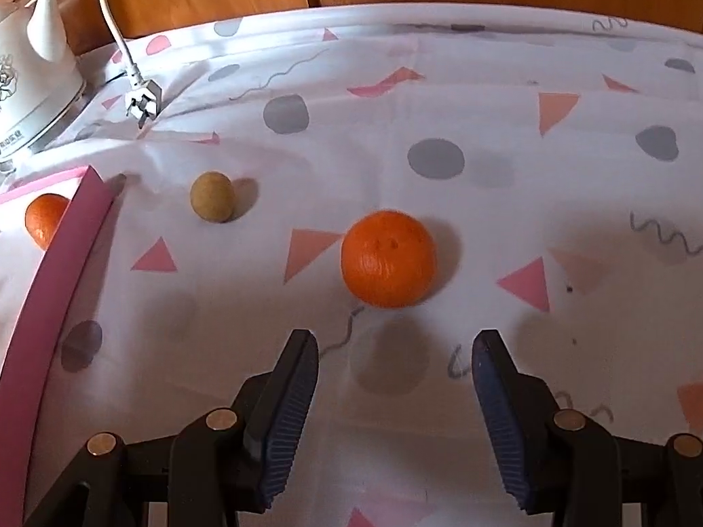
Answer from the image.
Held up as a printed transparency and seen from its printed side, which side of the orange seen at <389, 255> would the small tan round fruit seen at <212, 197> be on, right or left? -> left
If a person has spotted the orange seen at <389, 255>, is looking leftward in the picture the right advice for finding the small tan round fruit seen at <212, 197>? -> yes
